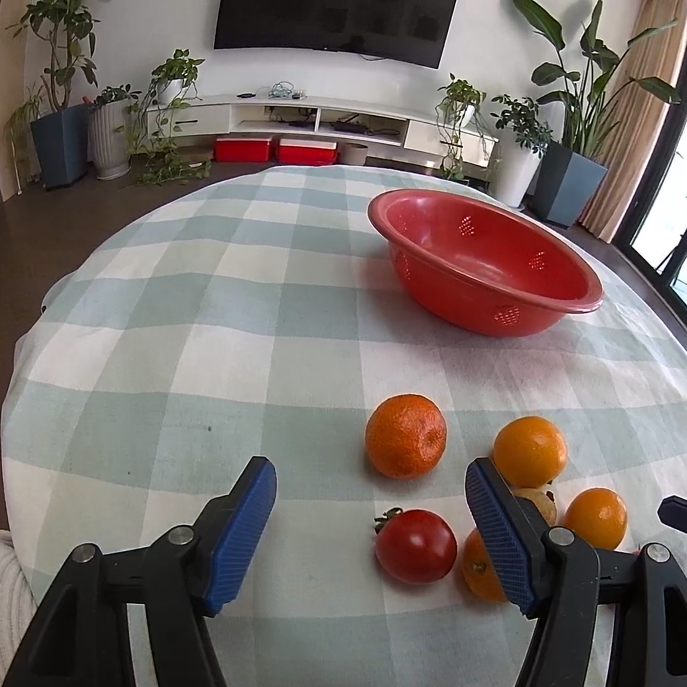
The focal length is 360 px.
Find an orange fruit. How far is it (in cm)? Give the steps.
Position in the image: (405, 434)
Edges: (405, 394), (405, 478)
Size in the image = 478 - 394 = 84 px
Real size ≈ 3.8 cm
Distance = focal length * real size / size in the image = 360 * 3.8 / 84 = 16.3 cm
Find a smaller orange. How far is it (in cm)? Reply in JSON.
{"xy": [595, 514], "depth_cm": 14.0}
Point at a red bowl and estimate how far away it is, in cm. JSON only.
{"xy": [475, 263], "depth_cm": 33.4}
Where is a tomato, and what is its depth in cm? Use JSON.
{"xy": [414, 543], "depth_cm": 12.4}
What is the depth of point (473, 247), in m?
0.334
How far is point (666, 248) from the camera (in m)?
1.811
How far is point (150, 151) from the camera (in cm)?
146.3
